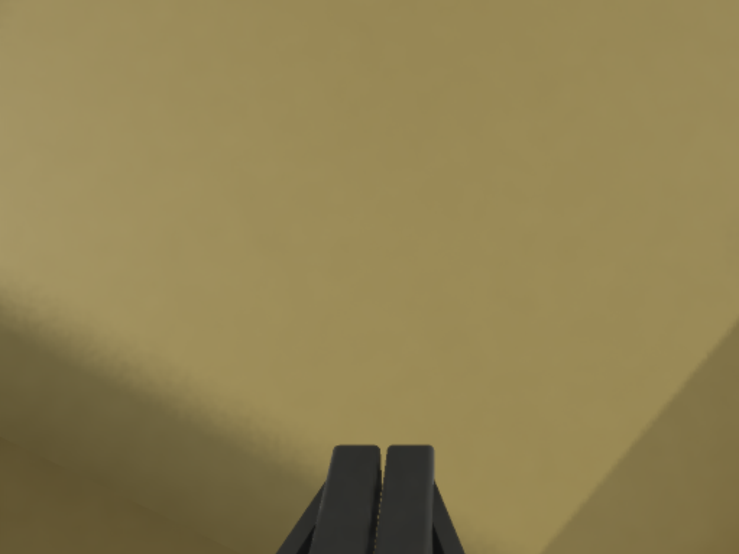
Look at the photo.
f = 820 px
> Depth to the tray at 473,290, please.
0.178 meters.
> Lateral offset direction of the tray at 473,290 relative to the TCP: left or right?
Right.
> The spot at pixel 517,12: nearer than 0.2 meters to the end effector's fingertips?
Yes.
